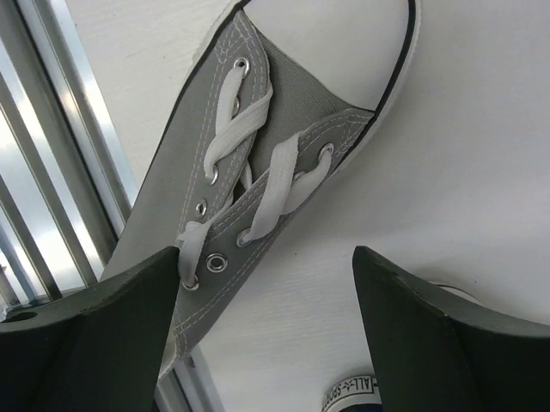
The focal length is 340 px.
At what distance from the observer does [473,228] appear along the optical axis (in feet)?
0.65

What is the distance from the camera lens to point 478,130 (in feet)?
0.59

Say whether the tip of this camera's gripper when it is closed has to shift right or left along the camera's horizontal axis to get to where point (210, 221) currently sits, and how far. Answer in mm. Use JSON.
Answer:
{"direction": "left", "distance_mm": 23}

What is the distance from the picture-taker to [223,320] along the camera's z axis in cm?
23.1

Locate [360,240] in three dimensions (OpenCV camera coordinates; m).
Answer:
(0.052, 0.019, 0.205)

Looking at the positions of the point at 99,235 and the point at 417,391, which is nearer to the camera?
the point at 417,391

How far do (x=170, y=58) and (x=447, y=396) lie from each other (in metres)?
0.19

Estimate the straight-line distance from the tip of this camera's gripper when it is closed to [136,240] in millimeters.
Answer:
71

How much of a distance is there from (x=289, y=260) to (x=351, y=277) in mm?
42

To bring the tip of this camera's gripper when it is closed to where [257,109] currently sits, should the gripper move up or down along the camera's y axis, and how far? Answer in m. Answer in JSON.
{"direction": "up", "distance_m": 0.061}

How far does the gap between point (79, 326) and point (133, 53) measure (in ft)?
0.52

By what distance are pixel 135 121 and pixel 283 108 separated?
98 millimetres

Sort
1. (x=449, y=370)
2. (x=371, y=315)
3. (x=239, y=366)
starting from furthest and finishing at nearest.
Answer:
(x=239, y=366), (x=371, y=315), (x=449, y=370)

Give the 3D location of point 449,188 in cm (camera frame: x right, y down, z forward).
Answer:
(10.0, -1.2, 19.2)

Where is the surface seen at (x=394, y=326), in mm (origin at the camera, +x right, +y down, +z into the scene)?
(35, 35, 99)

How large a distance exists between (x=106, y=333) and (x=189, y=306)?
0.07 meters

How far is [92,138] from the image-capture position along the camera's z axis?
0.20 meters

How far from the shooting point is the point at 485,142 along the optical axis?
0.18 metres

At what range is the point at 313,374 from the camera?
24.1 cm

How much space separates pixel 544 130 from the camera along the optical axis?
0.586 feet

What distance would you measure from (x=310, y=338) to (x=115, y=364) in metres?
0.17

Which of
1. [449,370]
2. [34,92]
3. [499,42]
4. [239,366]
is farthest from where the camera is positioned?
[239,366]

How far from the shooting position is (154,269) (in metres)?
0.11

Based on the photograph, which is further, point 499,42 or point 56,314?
point 499,42

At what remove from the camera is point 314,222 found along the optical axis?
0.20m

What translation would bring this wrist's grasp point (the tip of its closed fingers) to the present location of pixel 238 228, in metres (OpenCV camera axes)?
(-0.011, -0.012, -0.012)

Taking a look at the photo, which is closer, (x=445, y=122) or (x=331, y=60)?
(x=331, y=60)
